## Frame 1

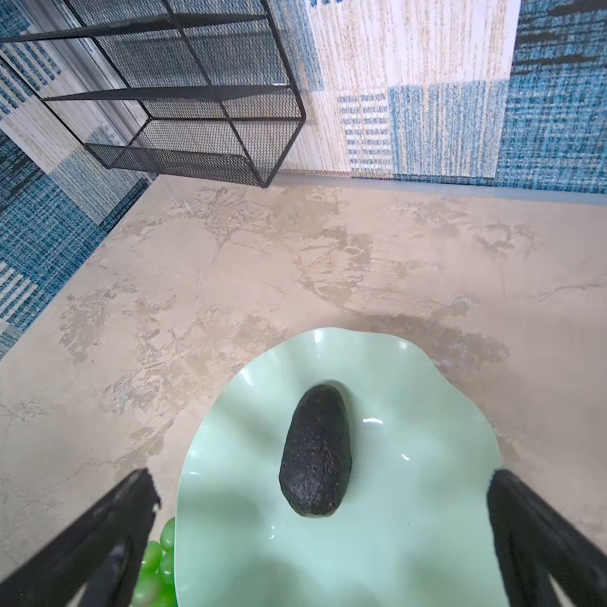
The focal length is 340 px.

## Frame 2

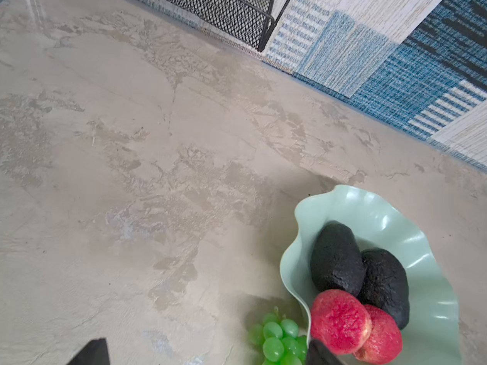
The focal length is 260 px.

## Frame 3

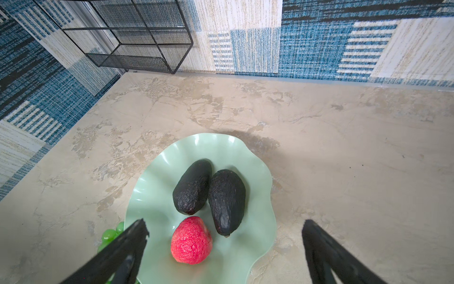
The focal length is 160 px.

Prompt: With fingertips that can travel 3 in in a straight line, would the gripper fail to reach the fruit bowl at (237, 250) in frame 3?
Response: Yes.

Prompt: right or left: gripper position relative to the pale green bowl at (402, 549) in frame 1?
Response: left

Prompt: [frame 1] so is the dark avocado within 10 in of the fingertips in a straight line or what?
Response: Yes.

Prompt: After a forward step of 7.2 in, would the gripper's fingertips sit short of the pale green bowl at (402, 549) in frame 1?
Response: No.

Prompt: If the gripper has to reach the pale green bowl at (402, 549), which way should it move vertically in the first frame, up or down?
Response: down

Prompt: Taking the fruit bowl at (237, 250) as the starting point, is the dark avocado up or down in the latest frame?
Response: up

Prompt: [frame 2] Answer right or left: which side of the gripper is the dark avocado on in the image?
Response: right

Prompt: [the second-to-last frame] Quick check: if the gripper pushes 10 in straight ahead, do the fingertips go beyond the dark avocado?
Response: Yes.

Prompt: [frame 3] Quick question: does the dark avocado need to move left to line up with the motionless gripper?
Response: No.

